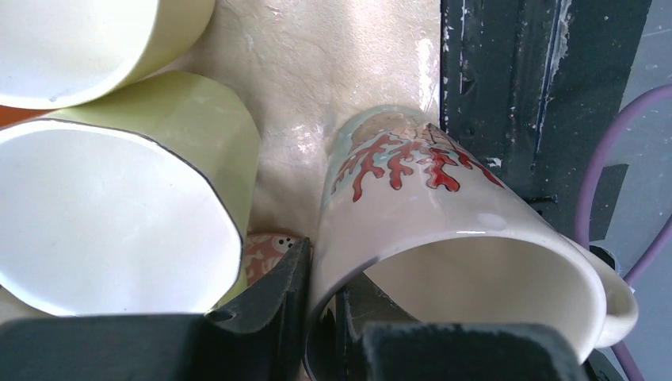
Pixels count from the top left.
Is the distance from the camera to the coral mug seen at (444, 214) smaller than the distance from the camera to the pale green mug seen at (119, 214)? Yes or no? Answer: Yes.
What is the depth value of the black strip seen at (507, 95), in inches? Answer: Close to 8.0in.
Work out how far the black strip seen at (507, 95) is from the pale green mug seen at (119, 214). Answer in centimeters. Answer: approx 20.9cm
